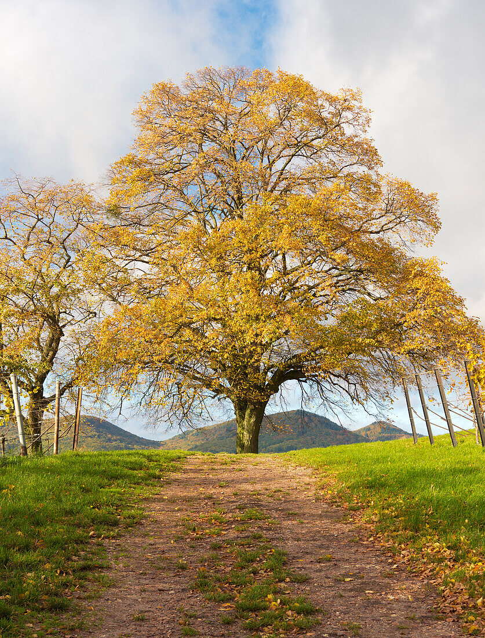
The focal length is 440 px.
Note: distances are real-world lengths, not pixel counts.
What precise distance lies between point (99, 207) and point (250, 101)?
27.6 ft

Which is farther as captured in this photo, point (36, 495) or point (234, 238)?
point (234, 238)

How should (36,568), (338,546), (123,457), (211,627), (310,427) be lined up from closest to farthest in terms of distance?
(211,627), (36,568), (338,546), (123,457), (310,427)

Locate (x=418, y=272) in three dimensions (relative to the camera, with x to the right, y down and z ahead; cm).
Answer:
(677, -178, 1711)

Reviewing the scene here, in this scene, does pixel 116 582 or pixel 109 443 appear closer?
pixel 116 582

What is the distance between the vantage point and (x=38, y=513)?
744cm

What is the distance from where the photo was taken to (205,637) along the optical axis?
4.83 m

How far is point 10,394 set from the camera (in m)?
20.0

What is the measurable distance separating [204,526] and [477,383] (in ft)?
25.2

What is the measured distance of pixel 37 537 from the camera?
6789 millimetres

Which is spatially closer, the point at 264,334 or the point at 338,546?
the point at 338,546

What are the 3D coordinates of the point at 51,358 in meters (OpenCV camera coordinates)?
(-9.81, 2.04, 22.84)

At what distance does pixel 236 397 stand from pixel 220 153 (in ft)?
36.0

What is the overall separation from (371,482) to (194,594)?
530 centimetres

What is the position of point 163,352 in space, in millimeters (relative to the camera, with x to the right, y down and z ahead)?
(-3117, 1331, 17422)

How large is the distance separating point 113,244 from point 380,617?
57.5 feet

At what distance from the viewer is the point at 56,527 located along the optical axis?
23.6 feet

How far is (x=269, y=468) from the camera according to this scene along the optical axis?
1388cm

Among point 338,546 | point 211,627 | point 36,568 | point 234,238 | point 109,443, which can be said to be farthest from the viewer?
point 109,443

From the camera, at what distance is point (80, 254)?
21156 mm

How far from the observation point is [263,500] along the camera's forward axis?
9.98 meters

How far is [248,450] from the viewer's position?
18969 millimetres

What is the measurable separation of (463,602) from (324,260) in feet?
44.1
